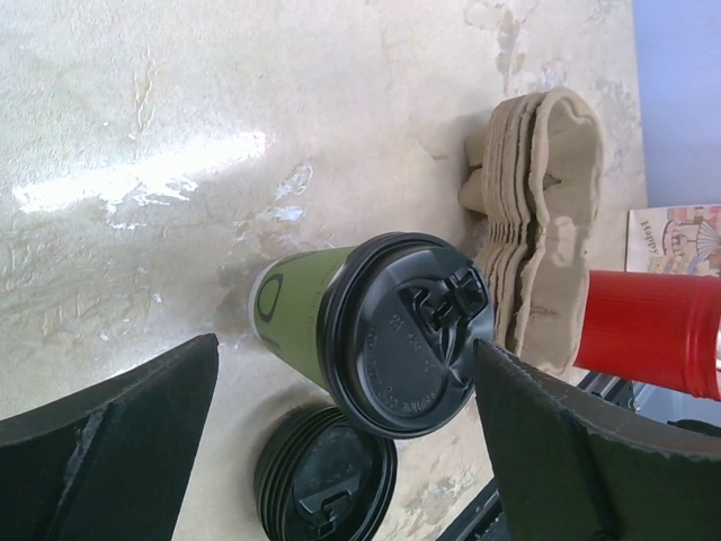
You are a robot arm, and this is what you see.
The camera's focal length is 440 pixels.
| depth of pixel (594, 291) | 42.1 centimeters. |
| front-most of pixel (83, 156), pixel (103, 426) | Pixel (103, 426). |
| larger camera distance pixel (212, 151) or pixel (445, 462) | Pixel (445, 462). |
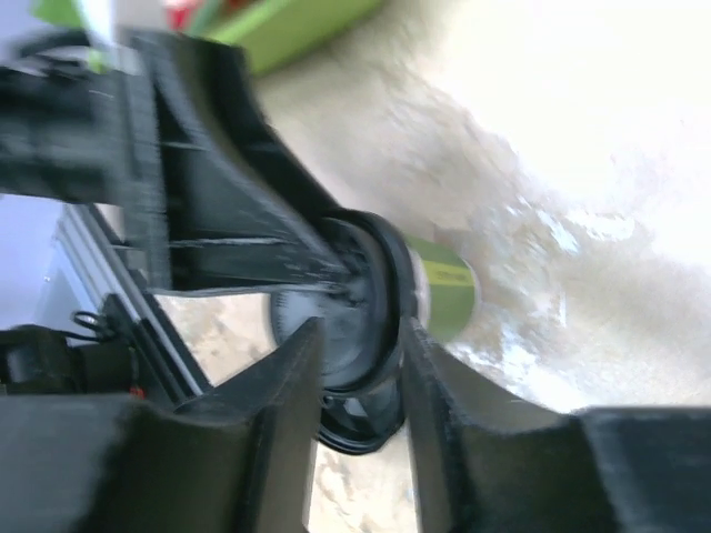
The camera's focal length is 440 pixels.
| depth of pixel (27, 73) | 18.7 centimeters. |
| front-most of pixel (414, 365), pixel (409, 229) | Pixel (414, 365). |
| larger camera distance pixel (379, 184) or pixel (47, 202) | Pixel (47, 202). |
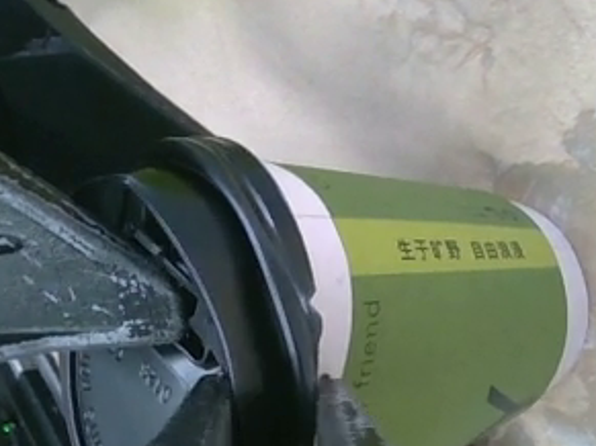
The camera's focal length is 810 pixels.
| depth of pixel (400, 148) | 26.3 centimeters. |
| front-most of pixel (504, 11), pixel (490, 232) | Pixel (490, 232). |
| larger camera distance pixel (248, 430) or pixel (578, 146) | Pixel (578, 146). |
